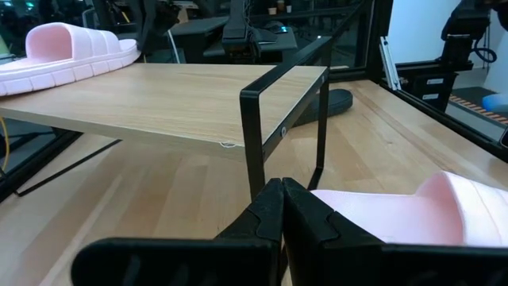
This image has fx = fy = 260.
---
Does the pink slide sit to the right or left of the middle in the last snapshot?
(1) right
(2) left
(2) left
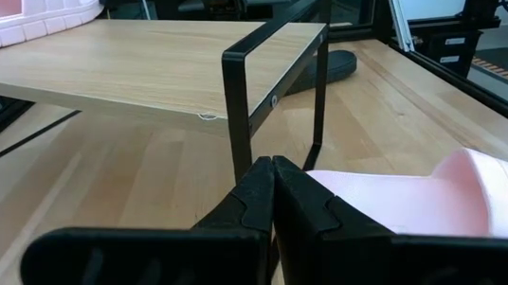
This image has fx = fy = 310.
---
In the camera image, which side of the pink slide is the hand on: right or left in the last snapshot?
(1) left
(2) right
(2) right
